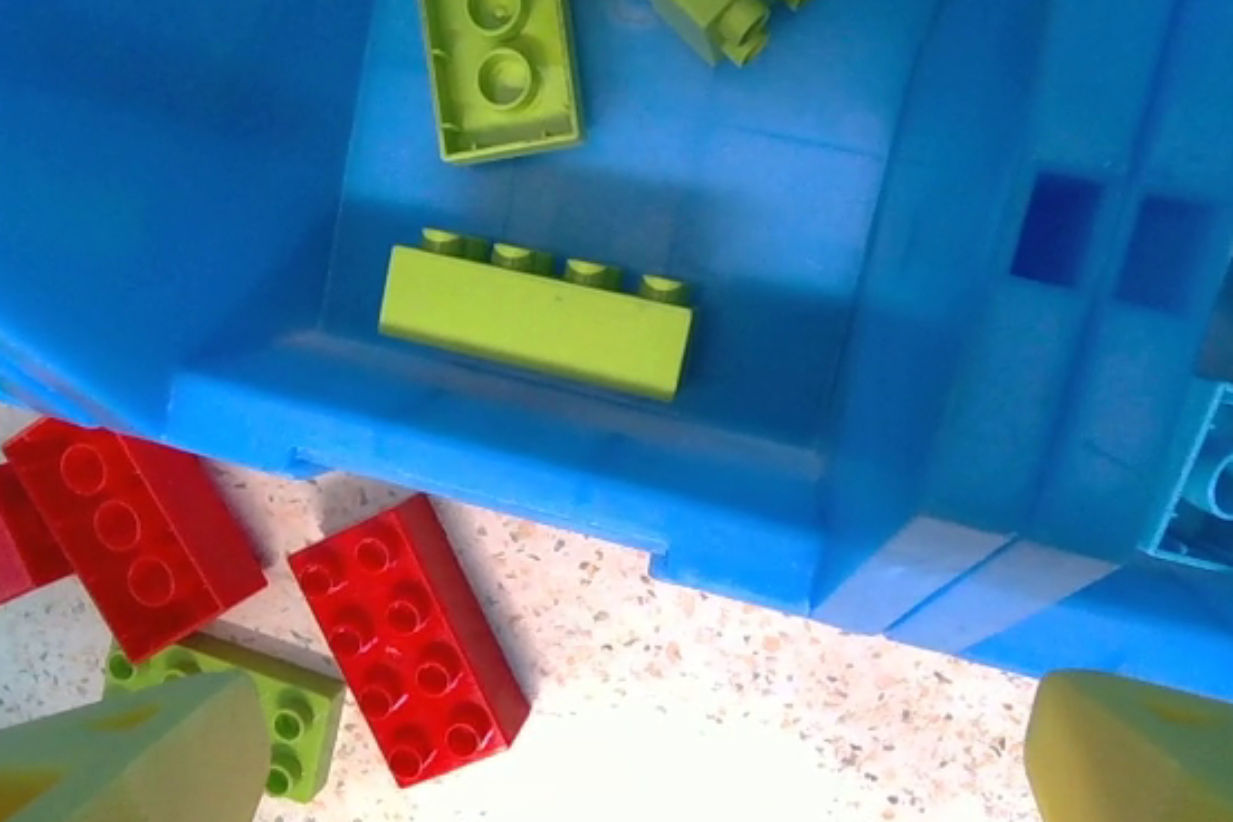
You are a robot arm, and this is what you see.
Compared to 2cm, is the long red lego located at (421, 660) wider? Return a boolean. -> True
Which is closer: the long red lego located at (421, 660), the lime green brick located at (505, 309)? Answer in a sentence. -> It looks like the lime green brick is nearer.
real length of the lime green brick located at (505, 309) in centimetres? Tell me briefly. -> Best guess, 6.3cm.
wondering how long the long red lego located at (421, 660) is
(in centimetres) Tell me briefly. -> Probably 6.1cm.
